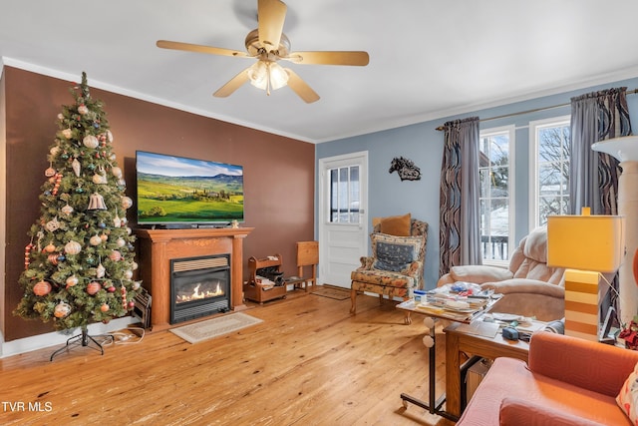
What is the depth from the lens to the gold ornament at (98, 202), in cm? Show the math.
Edge pixels: (87, 208), (107, 208)
Physical span across the line of sight ≈ 16.4 cm
Apparent span = 107 - 87 = 20 px
Focal length ≈ 310 px
Distance from the camera = focal length * physical span / apparent span = 310 * 16.4 / 20 = 254.2 cm
